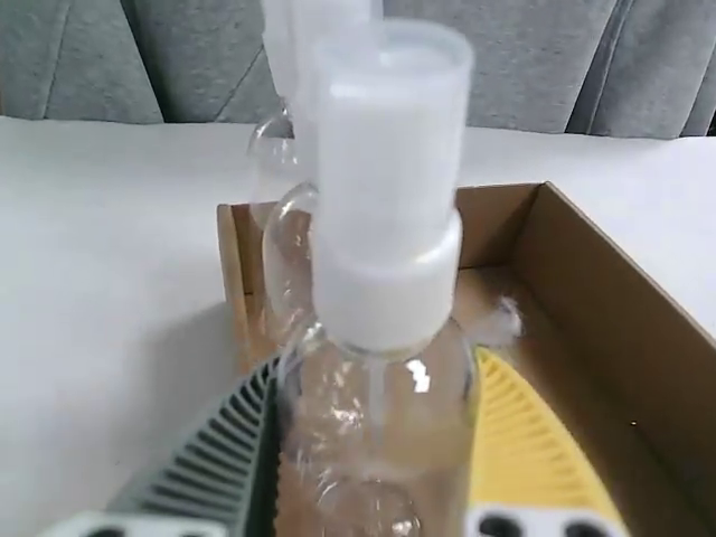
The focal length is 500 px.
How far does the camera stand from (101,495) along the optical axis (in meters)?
0.176

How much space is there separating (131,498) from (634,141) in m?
0.494

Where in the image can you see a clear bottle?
(375, 415)

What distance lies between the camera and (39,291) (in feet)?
0.824

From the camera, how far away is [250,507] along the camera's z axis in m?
0.079

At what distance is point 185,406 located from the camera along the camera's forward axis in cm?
20.7

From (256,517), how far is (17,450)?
155mm

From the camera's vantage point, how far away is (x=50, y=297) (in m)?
0.249

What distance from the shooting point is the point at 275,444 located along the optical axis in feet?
0.330

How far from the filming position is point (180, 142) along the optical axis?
0.387 metres

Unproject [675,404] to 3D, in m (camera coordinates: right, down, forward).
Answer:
(0.120, 0.051, 0.191)

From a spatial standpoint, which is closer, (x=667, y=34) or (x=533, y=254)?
(x=533, y=254)

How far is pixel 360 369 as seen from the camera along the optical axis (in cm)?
9.2

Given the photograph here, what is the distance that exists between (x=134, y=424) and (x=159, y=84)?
29.9 cm

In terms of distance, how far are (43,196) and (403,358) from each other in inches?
12.09

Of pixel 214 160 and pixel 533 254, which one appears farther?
pixel 214 160

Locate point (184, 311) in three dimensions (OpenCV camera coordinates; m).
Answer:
(-0.086, 0.020, 0.250)
